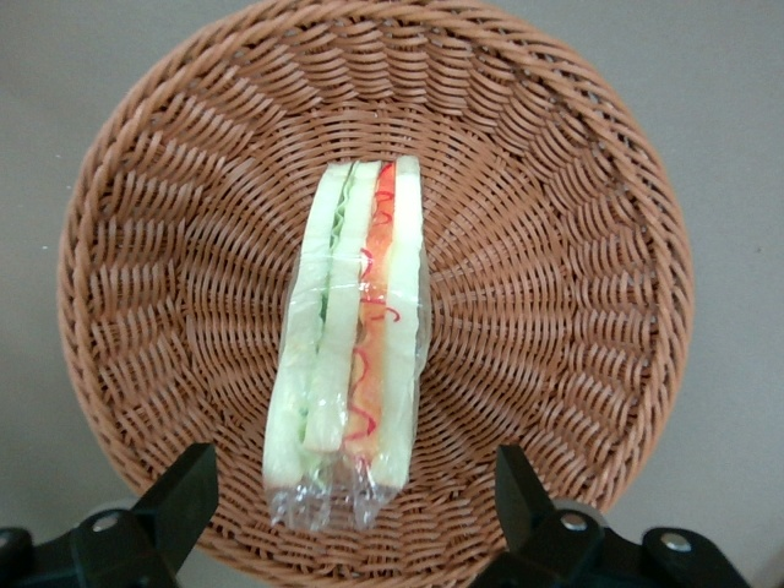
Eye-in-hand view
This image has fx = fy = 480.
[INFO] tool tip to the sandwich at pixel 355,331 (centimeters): 4.2
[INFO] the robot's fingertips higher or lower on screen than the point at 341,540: higher
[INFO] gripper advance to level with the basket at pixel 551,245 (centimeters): 9.9
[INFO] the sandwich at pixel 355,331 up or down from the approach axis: up
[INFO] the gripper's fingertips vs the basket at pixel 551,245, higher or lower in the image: lower
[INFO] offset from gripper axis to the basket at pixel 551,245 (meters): 0.095 to the right, then 0.066 up
